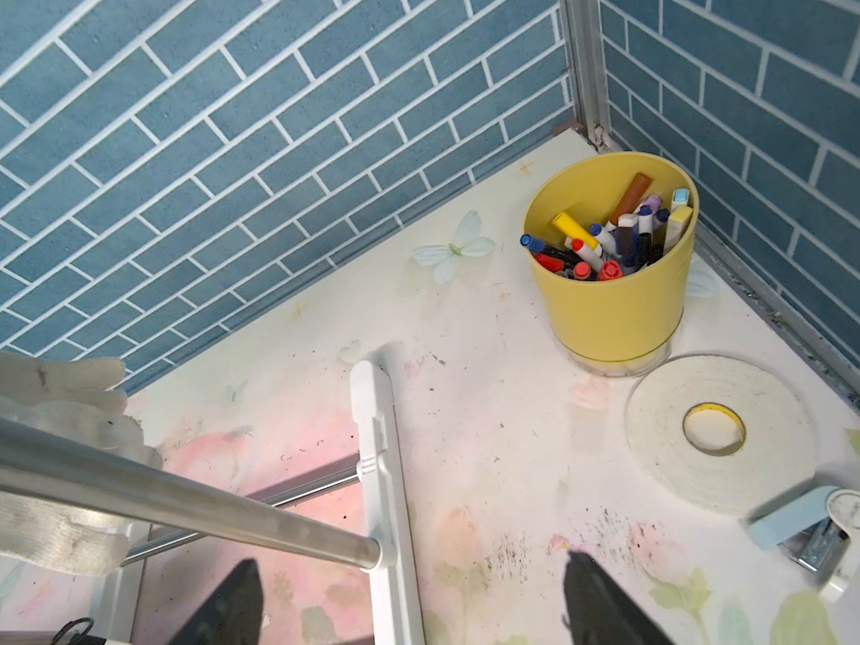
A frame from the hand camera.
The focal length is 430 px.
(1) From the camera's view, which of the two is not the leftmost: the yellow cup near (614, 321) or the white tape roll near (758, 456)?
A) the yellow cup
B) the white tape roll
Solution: B) the white tape roll
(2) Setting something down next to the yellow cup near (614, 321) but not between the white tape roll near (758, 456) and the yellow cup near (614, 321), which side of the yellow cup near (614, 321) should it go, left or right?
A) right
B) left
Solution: B) left
